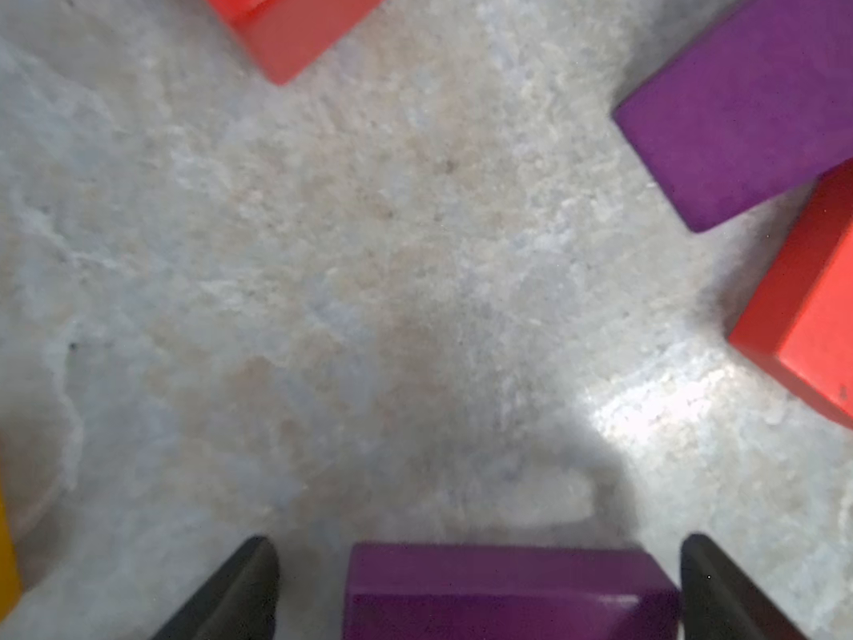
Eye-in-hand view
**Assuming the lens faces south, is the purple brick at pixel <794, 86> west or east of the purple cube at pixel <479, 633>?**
west

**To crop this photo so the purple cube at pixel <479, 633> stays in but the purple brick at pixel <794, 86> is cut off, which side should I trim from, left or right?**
right

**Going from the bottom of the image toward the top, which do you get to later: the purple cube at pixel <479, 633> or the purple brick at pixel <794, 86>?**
the purple brick

